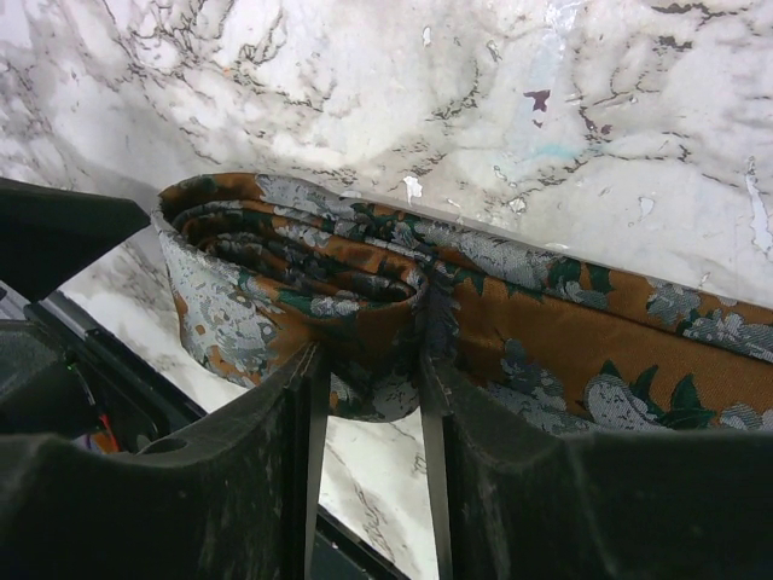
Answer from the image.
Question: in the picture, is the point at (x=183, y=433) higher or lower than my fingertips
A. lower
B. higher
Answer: A

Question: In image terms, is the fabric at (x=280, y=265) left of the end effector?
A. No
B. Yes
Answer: B

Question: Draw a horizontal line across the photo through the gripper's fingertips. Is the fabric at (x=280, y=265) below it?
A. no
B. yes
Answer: A

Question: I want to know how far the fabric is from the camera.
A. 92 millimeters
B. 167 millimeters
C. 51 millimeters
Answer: B

